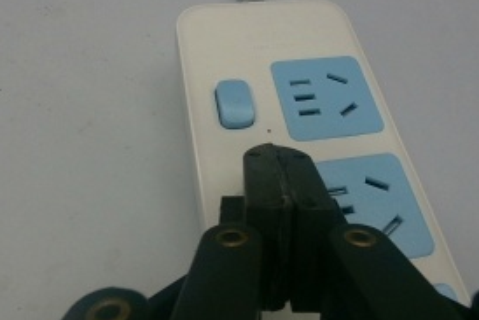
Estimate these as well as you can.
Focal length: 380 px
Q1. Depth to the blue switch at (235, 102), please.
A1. about 12.6 centimeters

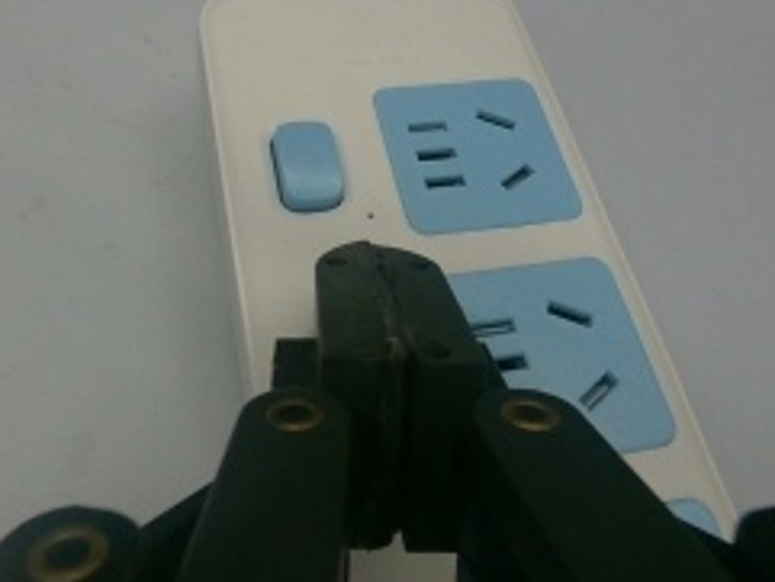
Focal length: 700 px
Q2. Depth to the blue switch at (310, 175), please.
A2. about 12.5 centimeters

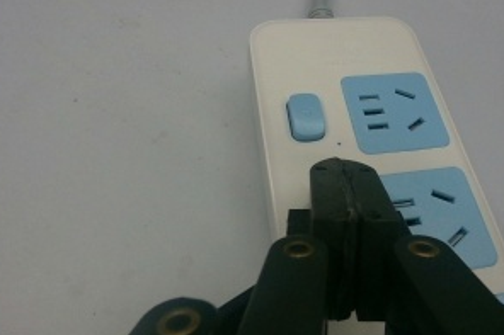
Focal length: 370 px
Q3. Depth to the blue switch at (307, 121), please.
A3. about 12.5 centimeters

